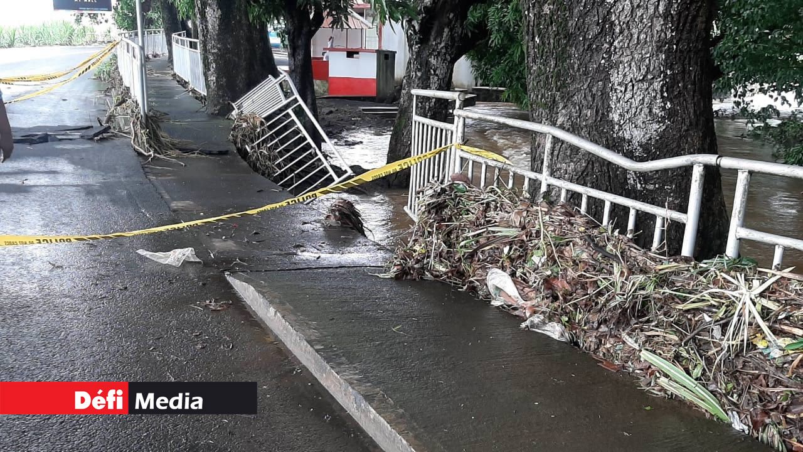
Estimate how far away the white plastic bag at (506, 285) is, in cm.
467.2
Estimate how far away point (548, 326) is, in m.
4.297
